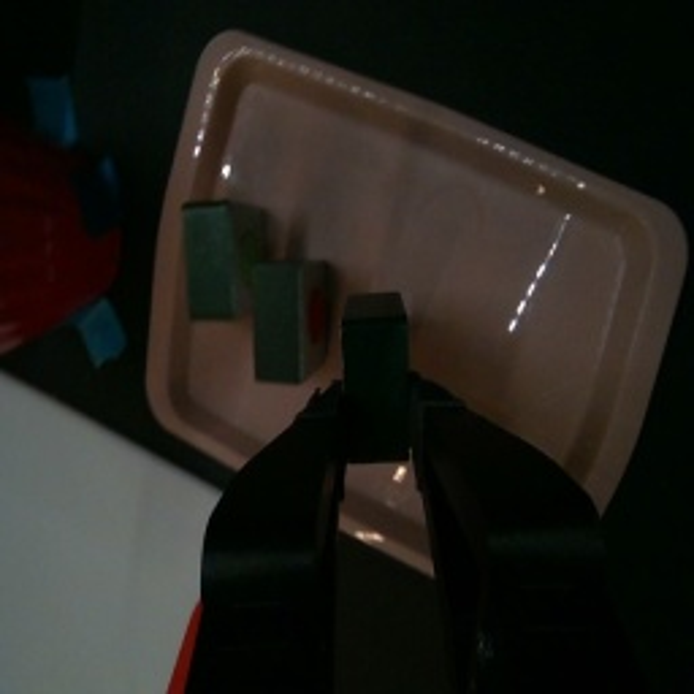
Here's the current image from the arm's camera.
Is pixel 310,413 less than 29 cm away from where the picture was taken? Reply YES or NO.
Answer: YES
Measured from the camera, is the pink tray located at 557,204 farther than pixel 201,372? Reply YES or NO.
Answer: NO
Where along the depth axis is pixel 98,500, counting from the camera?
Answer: roughly 24.4 cm
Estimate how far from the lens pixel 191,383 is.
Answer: roughly 21.9 cm
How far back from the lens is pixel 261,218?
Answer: roughly 19.5 cm
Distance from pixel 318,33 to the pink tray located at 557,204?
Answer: roughly 11.6 cm
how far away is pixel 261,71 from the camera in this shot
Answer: roughly 18.6 cm
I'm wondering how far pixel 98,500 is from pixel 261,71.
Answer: roughly 19.9 cm
